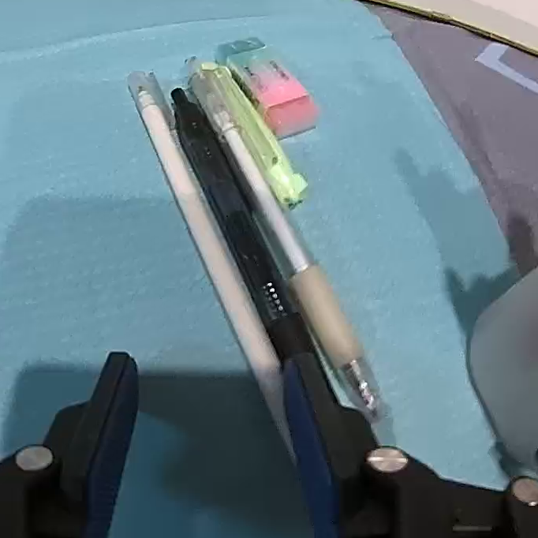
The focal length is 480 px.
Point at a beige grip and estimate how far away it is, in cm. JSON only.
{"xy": [311, 288], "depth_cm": 13.8}
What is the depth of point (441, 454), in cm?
12.5
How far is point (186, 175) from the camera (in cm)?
15.8
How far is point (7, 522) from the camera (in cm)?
6.1
